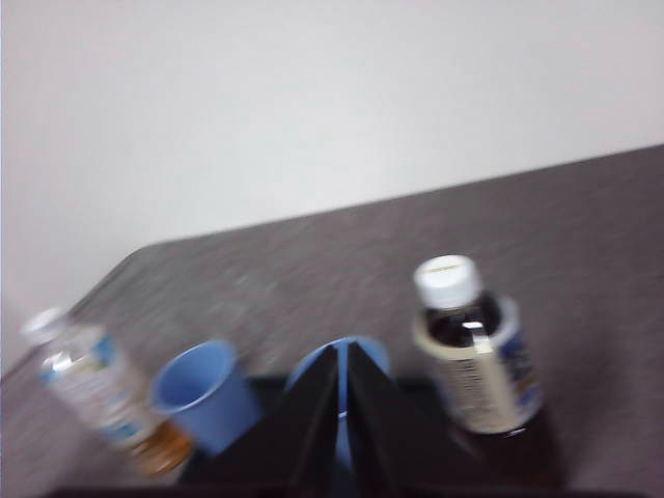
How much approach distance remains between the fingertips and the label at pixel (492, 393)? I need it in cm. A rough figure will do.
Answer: 13
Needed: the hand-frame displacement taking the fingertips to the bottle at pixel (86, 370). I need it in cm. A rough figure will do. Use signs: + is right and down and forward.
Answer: -23, +19, +26
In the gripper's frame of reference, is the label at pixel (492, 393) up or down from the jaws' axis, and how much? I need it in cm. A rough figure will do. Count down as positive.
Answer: +11
